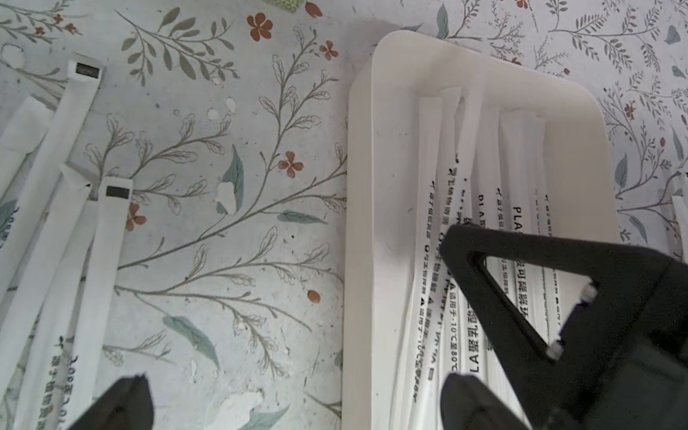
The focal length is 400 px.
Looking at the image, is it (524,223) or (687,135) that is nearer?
(524,223)

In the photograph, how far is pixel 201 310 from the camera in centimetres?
19.2

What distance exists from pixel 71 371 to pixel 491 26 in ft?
1.105

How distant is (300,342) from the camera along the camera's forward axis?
0.214 m

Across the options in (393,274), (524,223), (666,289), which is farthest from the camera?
(524,223)

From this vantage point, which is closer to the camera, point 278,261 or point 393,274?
point 278,261

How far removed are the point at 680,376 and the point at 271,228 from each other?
0.530 ft

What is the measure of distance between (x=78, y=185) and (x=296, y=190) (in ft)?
0.343

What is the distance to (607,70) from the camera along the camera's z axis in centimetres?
37.6

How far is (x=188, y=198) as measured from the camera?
7.65 inches

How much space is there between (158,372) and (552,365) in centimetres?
15.6

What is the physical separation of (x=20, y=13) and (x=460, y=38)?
10.67 inches

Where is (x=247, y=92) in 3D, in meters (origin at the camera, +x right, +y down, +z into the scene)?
(-0.055, -0.064, 0.215)

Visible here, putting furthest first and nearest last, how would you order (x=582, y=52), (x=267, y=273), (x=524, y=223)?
(x=582, y=52) → (x=524, y=223) → (x=267, y=273)

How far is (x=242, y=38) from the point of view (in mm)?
217

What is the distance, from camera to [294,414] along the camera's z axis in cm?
20.8

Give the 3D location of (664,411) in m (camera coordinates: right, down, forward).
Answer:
(0.076, 0.043, 0.109)

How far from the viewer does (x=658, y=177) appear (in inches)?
15.17

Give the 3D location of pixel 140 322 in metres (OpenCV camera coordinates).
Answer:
(-0.092, 0.045, 0.179)

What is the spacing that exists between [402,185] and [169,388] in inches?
6.18

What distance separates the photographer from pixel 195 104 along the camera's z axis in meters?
0.201

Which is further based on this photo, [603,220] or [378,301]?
[603,220]

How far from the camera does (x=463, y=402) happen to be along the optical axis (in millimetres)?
95
